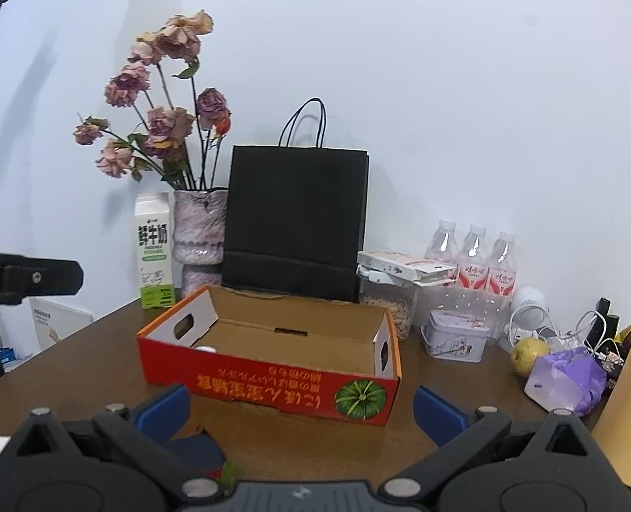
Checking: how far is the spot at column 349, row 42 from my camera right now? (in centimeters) 61.9cm
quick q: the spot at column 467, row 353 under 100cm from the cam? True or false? True
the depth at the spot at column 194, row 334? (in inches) 20.9in
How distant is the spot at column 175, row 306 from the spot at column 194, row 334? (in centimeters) 6.6cm
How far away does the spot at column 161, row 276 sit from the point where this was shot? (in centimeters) 65.5cm
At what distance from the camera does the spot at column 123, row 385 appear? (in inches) 15.5in
